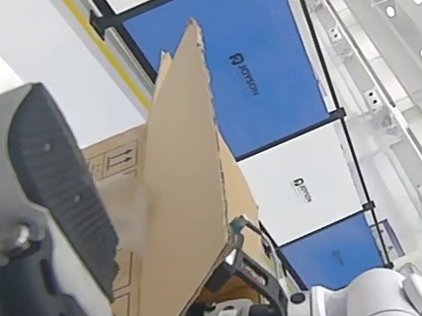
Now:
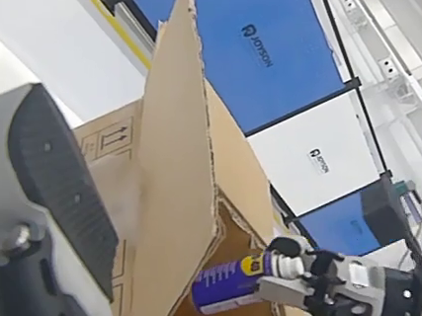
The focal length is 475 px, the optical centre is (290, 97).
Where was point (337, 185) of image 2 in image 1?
[320, 215]
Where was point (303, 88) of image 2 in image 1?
[289, 116]
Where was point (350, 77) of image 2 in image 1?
[335, 107]
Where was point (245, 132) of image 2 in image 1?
[236, 157]
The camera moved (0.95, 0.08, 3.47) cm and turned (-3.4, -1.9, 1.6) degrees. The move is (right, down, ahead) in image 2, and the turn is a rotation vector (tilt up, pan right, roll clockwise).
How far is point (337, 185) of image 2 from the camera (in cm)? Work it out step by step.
Same point in image 1: (320, 215)
Lens distortion: small
With the camera's turn undone = (320, 215) rotated by (3.4, 1.9, -1.6) degrees = (338, 185)
Disparity in x = 338 - 337 = 1 px, too small to triangulate
Depth by eye ~ 445.9 cm
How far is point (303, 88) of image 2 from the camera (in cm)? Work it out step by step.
Same point in image 1: (289, 116)
Lens distortion: small
With the camera's turn undone = (289, 116) rotated by (3.4, 1.9, -1.6) degrees = (305, 88)
Disparity in x = 305 - 303 = 2 px, too small to triangulate
Depth by eye ~ 347.5 cm
